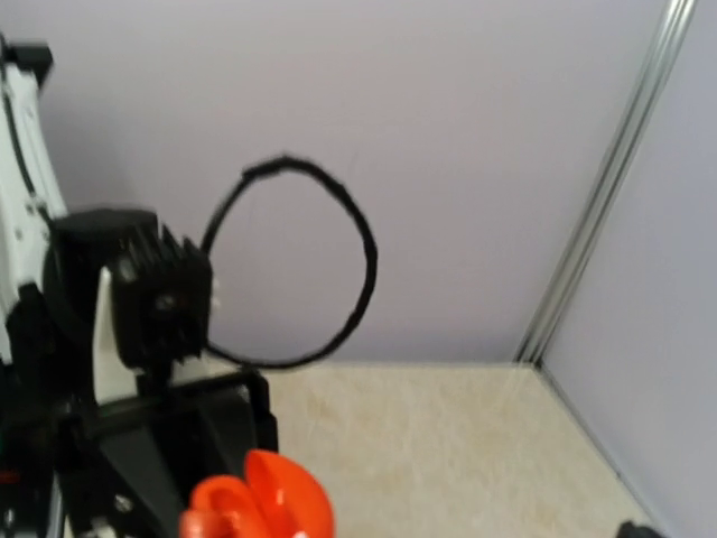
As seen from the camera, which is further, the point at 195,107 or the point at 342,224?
the point at 342,224

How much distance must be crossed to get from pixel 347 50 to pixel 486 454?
1.772 ft

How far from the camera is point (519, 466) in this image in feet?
2.372

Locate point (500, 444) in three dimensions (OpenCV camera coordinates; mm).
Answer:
(202, 240, 753)

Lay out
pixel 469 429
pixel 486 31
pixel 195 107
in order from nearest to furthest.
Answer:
pixel 195 107 < pixel 486 31 < pixel 469 429

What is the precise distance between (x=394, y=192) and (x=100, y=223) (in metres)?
0.529

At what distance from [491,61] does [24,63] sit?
545 mm

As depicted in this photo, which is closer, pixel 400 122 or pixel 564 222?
pixel 400 122

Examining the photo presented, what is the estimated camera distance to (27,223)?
0.340 metres

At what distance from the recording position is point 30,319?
31.8 cm

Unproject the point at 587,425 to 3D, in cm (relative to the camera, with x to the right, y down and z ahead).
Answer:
(37.8, 25.1, 86.4)

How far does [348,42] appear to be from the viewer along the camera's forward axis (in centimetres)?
63.9

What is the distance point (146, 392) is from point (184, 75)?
18.39 inches

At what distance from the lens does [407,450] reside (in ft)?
2.306

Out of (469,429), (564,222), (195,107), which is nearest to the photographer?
(195,107)

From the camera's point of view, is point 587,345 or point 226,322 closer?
point 226,322

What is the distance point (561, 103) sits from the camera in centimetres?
76.4

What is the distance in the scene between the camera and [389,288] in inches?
33.41

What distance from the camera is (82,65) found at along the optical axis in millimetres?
565

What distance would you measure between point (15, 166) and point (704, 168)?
0.789 m

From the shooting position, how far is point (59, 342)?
318mm

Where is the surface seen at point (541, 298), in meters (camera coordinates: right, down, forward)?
(0.325, 0.050, 0.957)

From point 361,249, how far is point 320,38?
0.294m
